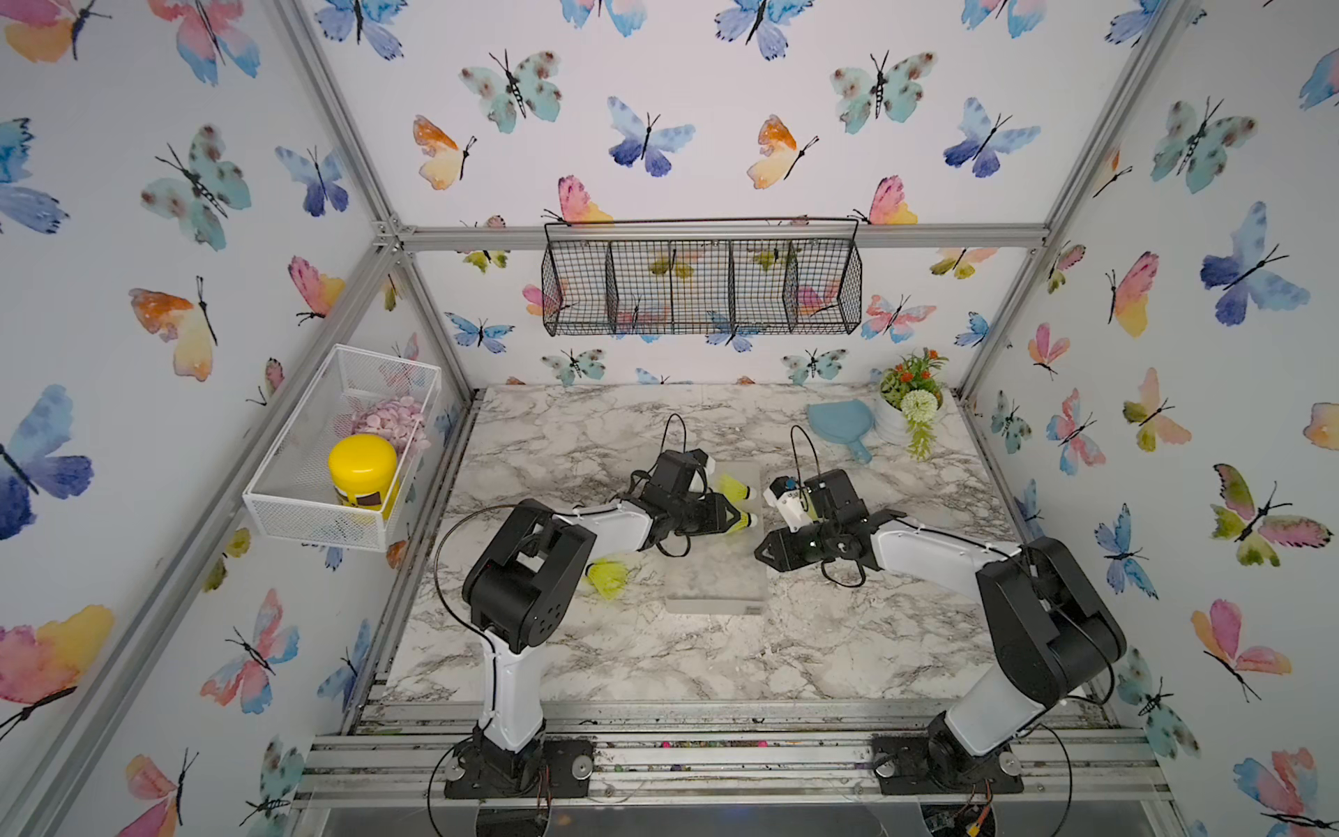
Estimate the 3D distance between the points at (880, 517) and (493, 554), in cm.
48.3
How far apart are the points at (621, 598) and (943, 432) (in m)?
0.78
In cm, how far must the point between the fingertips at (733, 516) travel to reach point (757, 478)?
9.7
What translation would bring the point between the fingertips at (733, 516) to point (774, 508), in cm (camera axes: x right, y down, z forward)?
6.0, -2.7, -9.7
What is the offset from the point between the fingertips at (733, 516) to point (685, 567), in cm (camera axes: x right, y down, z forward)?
-8.8, 9.0, -1.4
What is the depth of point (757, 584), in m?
0.94
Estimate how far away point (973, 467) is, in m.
1.10
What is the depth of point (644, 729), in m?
0.81
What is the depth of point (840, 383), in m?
1.25
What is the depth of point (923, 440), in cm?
101.9
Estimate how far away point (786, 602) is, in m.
0.92
